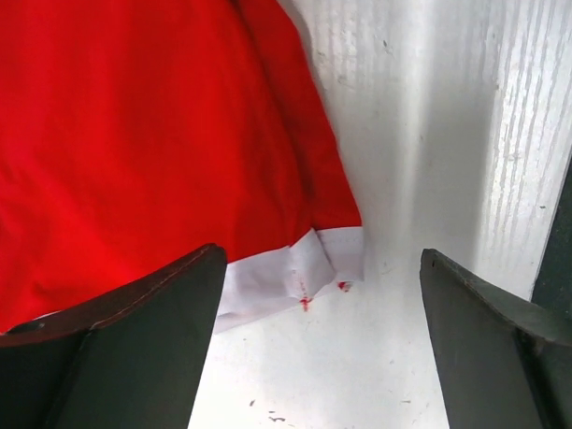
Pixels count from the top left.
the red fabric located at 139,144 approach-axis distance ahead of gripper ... 1.4 in.
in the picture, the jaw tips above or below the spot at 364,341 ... Above.
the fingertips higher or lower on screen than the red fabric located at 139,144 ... Lower.
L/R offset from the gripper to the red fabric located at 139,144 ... Left: 2.8 in.
